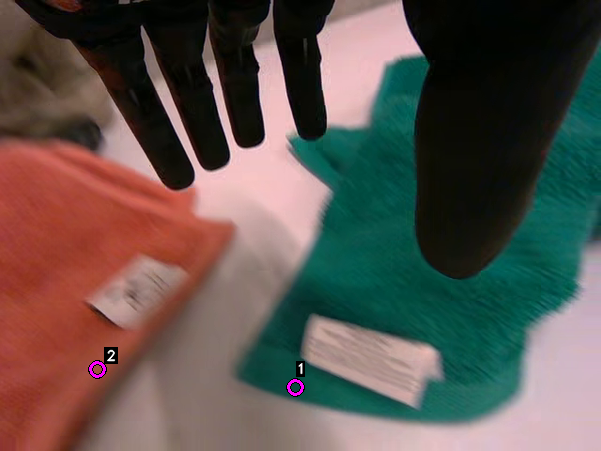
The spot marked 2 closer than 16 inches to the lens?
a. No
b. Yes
b.
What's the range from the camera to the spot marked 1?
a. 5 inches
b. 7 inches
b.
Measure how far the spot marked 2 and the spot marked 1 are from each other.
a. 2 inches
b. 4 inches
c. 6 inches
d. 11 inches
b.
